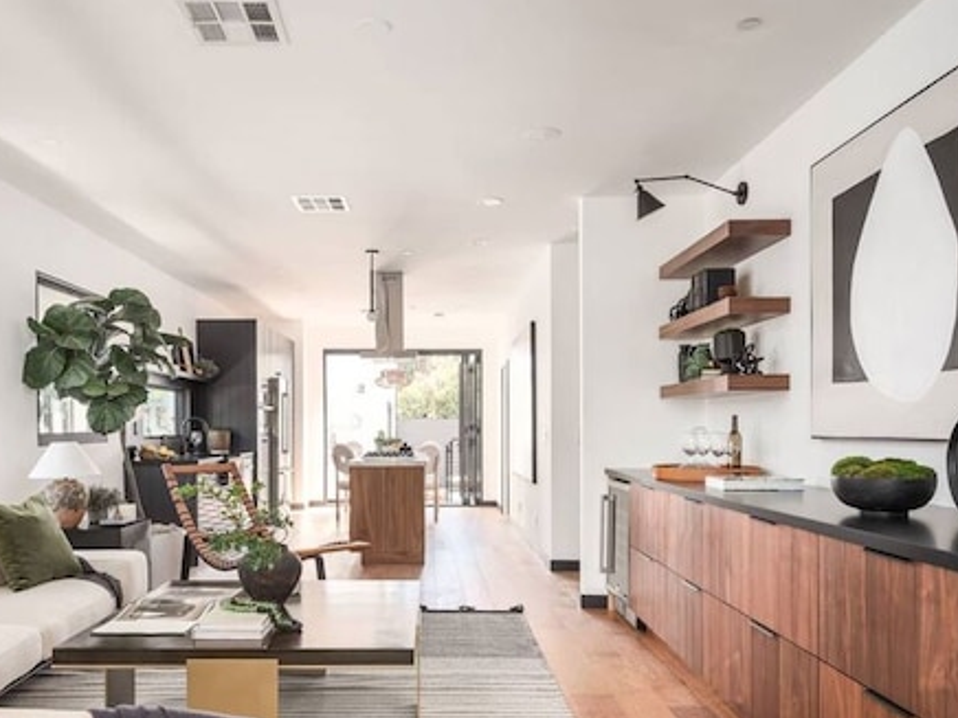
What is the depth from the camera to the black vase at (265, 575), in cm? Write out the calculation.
Opposite edges: (236, 570), (302, 570)
Actual size parallel to the image plane ≈ 25.4 cm
Size in pixels = 302 − 236 = 66 px
Focal length ≈ 860 px
Depth = focal length × actual size / size in pixels = 860 × 25.4 / 66 = 331.0 cm
